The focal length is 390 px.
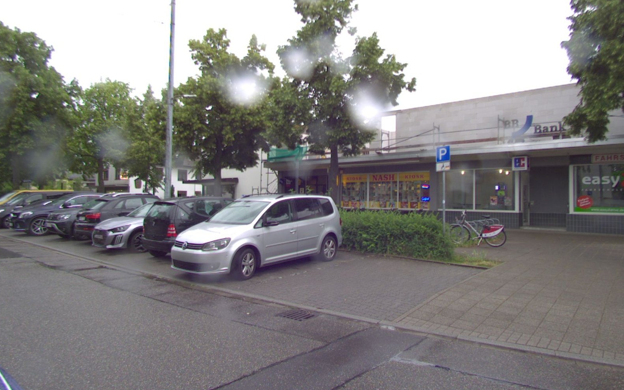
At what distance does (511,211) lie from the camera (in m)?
18.5

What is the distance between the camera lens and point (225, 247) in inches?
292

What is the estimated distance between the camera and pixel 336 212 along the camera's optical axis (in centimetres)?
995

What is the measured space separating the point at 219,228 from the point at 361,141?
9.37 metres

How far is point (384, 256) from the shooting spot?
33.5 ft

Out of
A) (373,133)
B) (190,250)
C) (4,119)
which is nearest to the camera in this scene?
(190,250)

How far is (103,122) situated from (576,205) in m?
34.4

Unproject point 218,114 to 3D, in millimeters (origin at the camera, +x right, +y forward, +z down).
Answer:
(-5634, 23661, -4690)

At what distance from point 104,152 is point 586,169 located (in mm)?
36097

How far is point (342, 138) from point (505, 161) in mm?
8559

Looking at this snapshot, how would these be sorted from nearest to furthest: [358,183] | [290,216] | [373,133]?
[290,216]
[373,133]
[358,183]

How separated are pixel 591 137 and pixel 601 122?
3.27m

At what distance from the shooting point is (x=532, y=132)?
17.6m

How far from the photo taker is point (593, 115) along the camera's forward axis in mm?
10778

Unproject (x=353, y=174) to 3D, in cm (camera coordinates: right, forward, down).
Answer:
(261, 2436, -124)

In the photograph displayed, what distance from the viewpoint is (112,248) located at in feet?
35.5

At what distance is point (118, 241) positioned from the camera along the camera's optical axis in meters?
10.7

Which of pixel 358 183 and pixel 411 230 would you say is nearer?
pixel 411 230

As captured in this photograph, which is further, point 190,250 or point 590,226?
point 590,226

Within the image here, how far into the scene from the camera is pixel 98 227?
11148 millimetres

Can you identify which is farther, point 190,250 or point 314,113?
point 314,113

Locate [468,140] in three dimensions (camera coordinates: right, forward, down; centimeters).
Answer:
(771, 1919, -261)

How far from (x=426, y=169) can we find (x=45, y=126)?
2620 cm
